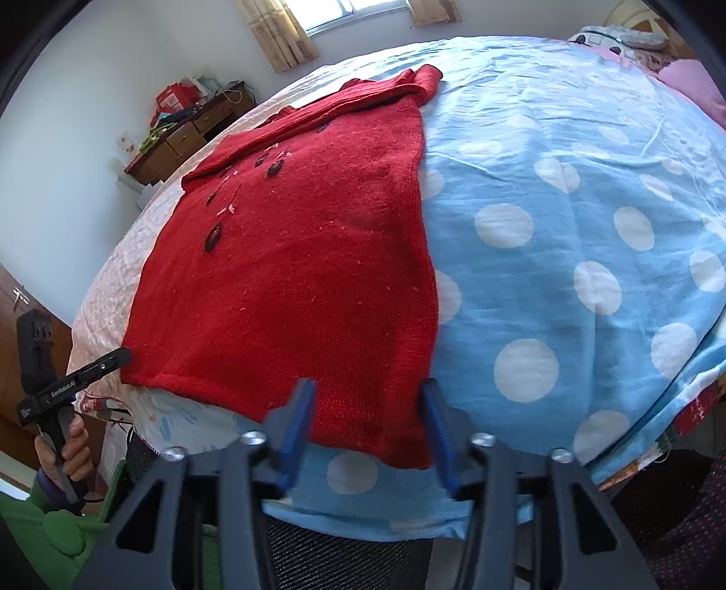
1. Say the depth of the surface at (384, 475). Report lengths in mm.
About 120mm.
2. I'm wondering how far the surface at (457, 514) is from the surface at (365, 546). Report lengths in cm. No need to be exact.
I'd say 5cm.
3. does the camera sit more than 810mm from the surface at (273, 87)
yes
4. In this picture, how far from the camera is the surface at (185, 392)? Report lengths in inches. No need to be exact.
The camera is 6in from the surface at (185, 392).
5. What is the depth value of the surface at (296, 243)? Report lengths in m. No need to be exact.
I'd say 0.17m.
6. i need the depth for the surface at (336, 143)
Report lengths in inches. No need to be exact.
Roughly 8in from the viewpoint.
